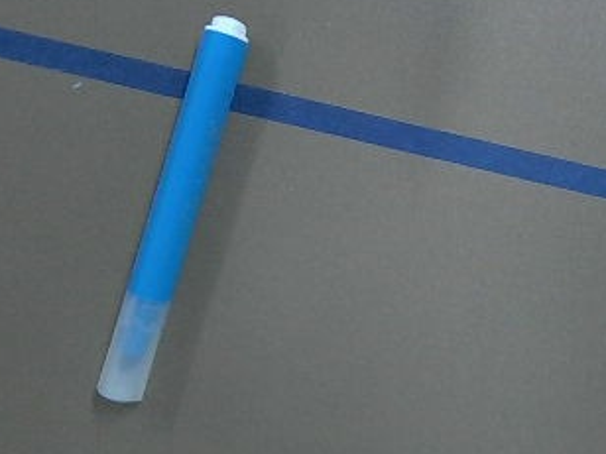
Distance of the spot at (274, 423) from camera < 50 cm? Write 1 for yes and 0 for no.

1

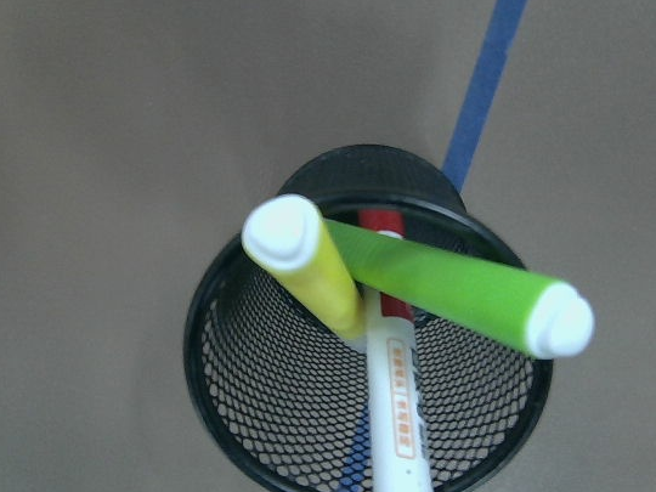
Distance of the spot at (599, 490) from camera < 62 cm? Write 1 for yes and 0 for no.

1

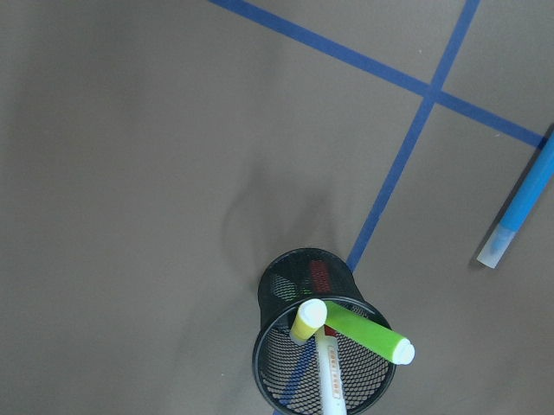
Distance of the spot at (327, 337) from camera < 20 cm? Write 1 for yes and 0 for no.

0

